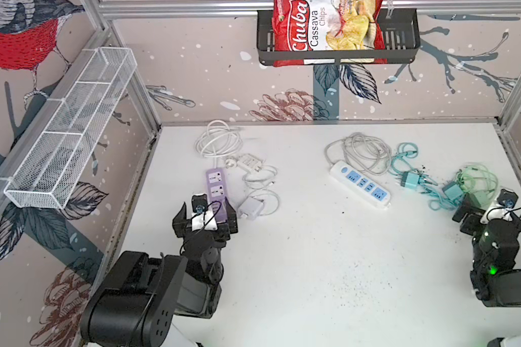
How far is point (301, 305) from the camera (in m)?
0.865
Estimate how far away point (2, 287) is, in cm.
67.7
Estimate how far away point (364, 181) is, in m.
1.059
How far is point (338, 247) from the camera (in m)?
0.953
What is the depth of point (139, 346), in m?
0.457
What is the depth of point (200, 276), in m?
0.712
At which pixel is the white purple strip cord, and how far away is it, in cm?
(223, 140), 118.7 cm
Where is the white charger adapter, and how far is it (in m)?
(250, 160), 1.111 m
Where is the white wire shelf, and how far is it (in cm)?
(50, 168), 72.4 cm
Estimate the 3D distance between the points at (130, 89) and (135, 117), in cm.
9.5
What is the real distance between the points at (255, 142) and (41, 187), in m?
0.607
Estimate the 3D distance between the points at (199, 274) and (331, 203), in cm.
44.1
